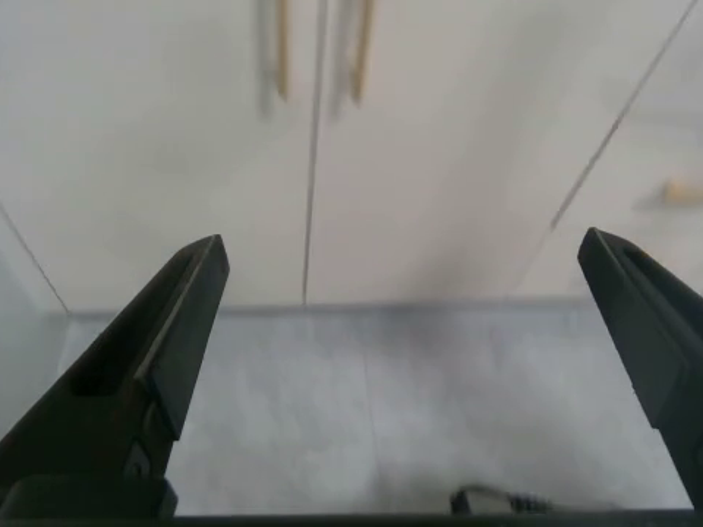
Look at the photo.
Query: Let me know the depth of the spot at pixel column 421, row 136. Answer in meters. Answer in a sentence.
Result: I'd estimate 0.602 metres.
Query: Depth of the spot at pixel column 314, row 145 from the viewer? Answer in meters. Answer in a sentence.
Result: It's about 0.595 metres away.
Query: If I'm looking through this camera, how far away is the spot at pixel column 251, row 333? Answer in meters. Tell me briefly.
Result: Somewhere near 0.956 metres.
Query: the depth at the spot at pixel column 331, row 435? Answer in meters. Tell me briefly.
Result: 0.850 metres from the camera.
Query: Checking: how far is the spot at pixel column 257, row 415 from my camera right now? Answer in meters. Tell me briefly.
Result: 0.856 metres, roughly.
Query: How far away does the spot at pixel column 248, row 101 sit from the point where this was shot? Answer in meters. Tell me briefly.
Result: 0.537 metres.
